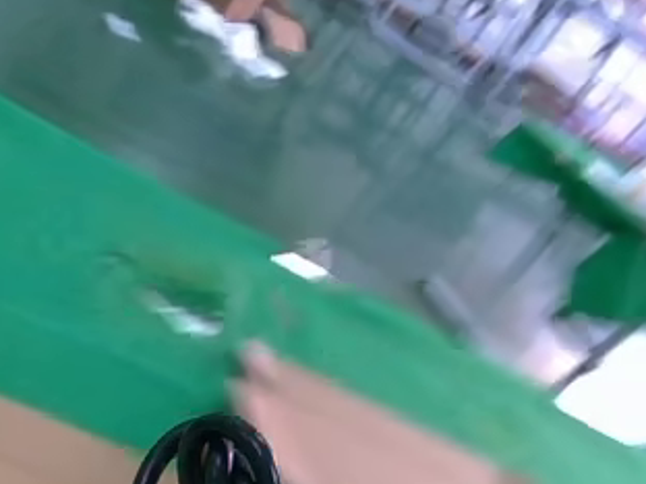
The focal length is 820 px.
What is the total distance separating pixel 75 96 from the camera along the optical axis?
271.1cm

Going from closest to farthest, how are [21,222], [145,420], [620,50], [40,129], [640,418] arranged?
[145,420], [21,222], [40,129], [640,418], [620,50]

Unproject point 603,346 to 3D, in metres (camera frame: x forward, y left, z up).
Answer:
(3.516, -1.146, -0.433)

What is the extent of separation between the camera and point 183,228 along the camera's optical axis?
0.738m

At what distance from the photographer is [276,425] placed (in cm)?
56.3

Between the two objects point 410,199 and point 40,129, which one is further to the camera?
point 410,199

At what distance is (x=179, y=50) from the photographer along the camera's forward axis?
3.674 m

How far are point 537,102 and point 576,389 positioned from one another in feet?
16.291

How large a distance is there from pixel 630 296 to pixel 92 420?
2.285 m

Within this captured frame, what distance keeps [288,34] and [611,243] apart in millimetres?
2900

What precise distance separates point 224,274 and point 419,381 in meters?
0.214

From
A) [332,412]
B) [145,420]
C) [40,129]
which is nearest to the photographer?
[145,420]

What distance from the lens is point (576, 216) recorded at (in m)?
2.521

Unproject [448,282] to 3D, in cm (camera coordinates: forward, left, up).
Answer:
(328.6, -48.3, -15.9)

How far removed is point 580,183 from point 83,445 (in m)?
2.258

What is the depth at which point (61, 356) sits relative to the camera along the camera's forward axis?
1.676ft

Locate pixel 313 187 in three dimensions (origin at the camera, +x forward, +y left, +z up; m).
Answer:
(3.302, 0.044, 0.220)

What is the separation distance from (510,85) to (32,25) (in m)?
5.407

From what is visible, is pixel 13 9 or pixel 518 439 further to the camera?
pixel 13 9

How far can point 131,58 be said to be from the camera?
128.61 inches

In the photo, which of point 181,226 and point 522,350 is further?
point 522,350

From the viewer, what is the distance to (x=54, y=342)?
0.518 meters

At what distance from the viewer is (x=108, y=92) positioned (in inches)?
114.12
